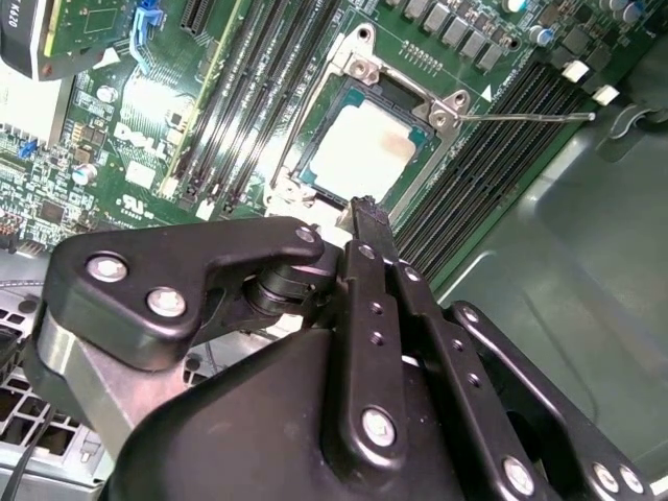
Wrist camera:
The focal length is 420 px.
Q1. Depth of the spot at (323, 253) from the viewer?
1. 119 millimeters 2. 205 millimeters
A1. 1

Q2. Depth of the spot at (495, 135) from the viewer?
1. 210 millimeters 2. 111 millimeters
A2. 1

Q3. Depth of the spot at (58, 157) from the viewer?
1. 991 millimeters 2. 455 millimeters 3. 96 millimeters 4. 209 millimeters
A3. 4

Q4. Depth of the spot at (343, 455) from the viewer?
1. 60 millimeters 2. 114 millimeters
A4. 1

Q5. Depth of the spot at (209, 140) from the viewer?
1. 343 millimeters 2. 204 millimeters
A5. 2

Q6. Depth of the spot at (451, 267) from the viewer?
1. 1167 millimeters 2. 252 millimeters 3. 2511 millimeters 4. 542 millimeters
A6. 2

